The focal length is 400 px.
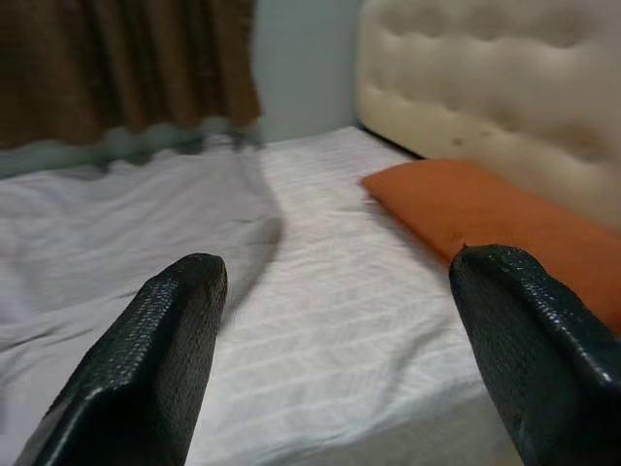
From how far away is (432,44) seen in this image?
865 millimetres

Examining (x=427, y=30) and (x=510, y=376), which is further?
(x=427, y=30)

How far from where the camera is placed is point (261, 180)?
0.977 metres

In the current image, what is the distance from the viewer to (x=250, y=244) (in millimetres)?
678

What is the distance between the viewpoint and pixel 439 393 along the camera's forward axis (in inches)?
18.67

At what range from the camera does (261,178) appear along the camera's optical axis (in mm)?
992

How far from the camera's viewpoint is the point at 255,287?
0.631 m

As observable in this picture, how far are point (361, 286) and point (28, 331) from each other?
47.4 cm

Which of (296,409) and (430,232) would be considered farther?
(430,232)

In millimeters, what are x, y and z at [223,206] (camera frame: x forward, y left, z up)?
(857, 196, 59)

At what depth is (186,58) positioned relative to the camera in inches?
38.71

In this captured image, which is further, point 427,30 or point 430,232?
point 427,30

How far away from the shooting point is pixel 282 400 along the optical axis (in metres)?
0.457

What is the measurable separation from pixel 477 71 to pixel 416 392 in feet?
2.079

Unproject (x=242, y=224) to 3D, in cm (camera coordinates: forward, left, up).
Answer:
(78.3, 14.2, 1.8)

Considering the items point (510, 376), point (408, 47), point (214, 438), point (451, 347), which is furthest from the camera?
point (408, 47)

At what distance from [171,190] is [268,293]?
458mm

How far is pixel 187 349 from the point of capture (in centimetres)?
7.2

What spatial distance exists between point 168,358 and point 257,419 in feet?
1.390

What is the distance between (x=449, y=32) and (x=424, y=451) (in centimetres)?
78.2

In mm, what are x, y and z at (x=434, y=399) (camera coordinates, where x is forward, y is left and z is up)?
(471, -145, -199)

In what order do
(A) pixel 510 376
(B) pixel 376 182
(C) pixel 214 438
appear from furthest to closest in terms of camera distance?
(B) pixel 376 182 > (C) pixel 214 438 > (A) pixel 510 376

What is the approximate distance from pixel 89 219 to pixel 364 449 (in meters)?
0.731
